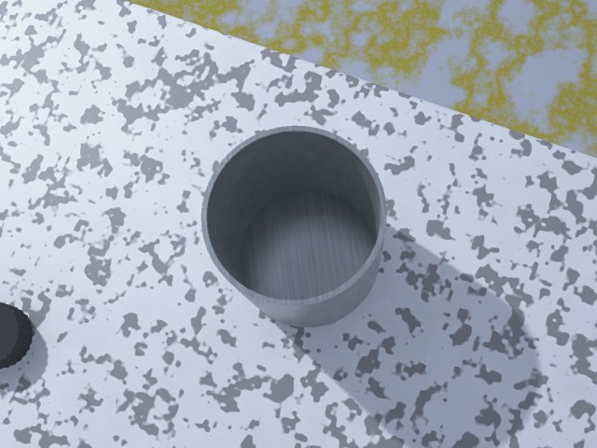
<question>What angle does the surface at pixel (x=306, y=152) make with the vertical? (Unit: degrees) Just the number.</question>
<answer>1</answer>
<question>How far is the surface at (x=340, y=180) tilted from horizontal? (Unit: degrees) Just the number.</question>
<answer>89</answer>
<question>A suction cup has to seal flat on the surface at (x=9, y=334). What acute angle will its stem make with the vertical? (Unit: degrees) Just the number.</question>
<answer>0</answer>
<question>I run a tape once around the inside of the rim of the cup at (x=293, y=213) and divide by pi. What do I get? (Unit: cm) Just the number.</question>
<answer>8</answer>
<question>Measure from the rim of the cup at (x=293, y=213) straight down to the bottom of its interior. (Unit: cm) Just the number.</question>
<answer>9</answer>
